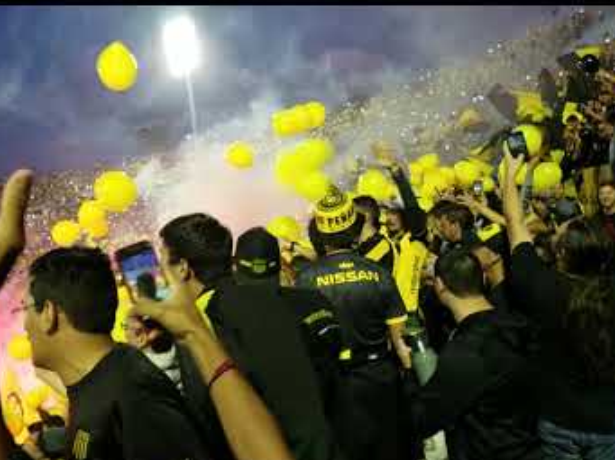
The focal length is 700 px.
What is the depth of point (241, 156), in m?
6.039
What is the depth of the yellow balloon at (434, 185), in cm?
663.7
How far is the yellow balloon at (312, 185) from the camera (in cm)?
501.6
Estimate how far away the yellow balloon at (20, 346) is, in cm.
508.6
